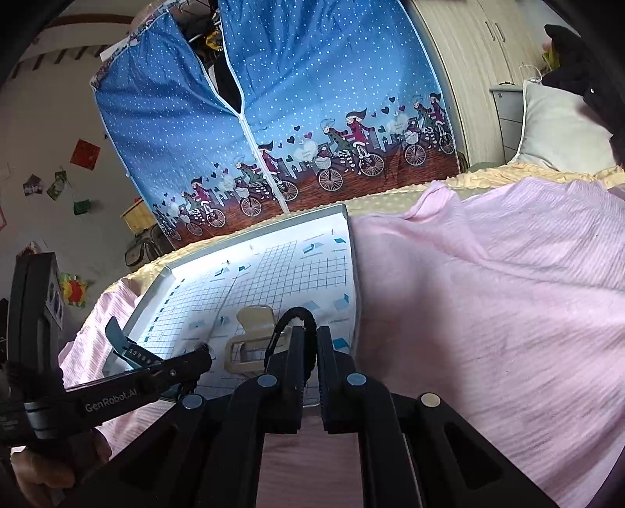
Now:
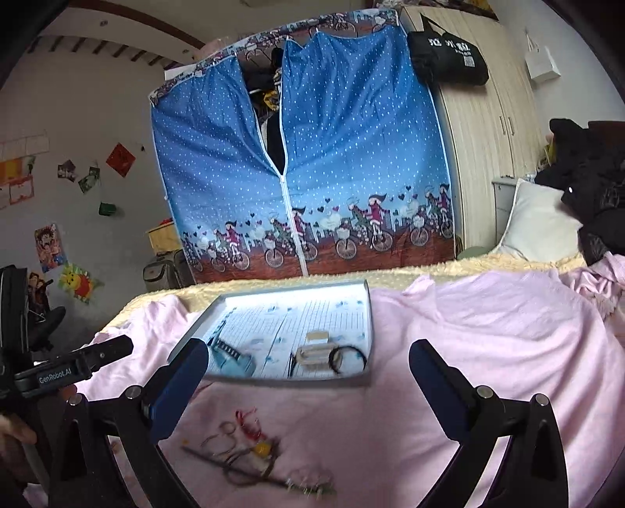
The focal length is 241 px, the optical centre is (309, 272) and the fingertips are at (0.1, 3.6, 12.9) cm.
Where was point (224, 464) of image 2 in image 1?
out of view
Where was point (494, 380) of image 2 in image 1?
[591, 378]
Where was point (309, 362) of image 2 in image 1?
[242, 368]
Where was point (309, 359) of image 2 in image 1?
[243, 362]
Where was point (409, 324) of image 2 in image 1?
[429, 270]
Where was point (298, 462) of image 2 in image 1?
out of view
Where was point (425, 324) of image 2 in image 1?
[459, 270]
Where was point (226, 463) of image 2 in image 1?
out of view
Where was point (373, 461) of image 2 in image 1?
out of view
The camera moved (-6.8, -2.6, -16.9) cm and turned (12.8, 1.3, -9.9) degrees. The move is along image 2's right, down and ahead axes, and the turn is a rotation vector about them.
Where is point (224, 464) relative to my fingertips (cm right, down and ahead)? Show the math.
In image 1: out of view, so can't triangulate
Depth: about 18.7 cm
Right of the camera: about -9.3 cm
Down from the camera: about 21.0 cm
From the fingertips = (right, down, depth) - fingertips = (-9.3, 21.0, 18.7) - (0.1, 3.6, 12.9) = (-9.4, 17.4, 5.8) cm
Would the fingertips close on that exact spot? no
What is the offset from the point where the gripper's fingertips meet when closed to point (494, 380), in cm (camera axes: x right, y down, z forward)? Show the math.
In image 1: (591, 378)
Lens distortion: too large to triangulate
Depth: about 20.5 cm
Right of the camera: about 22.6 cm
Down from the camera: about 13.1 cm
From the fingertips = (right, down, depth) - fingertips = (22.6, 13.1, 20.5) - (0.1, 3.6, 12.9) = (22.5, 9.5, 7.6) cm
Would the fingertips close on that exact spot? no
